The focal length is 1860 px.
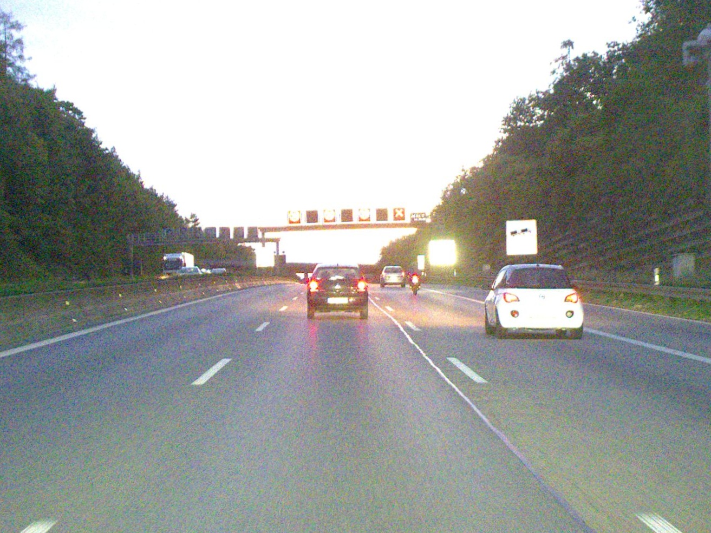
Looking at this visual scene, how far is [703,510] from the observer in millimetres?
11237

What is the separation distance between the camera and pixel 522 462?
13722 mm

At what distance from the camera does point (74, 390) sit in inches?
846

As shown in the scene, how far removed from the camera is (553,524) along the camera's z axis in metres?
10.6

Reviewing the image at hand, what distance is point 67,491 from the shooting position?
40.0ft

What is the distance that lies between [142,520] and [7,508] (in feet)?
3.34

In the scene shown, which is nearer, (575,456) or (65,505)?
(65,505)

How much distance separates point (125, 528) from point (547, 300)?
80.5 feet

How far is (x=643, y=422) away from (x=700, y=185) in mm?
61352

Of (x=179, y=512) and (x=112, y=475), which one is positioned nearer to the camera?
(x=179, y=512)

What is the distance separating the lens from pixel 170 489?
12.2m

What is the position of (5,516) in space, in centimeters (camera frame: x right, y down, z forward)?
(-209, 148, 1106)

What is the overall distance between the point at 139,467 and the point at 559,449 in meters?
3.43

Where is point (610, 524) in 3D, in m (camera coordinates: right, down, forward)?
(1.46, 1.48, 10.65)

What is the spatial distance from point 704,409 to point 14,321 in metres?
17.8

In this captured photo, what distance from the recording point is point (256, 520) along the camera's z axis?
35.4 ft

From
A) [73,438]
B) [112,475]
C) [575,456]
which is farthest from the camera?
[73,438]

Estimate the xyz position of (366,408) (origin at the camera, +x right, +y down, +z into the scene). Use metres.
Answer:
(0.11, 1.43, 18.70)

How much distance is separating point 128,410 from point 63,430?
2144 mm

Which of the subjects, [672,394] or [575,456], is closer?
[575,456]

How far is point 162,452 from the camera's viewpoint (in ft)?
47.6

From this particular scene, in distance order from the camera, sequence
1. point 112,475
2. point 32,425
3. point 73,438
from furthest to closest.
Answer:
1. point 32,425
2. point 73,438
3. point 112,475

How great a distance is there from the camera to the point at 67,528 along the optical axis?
10527 mm
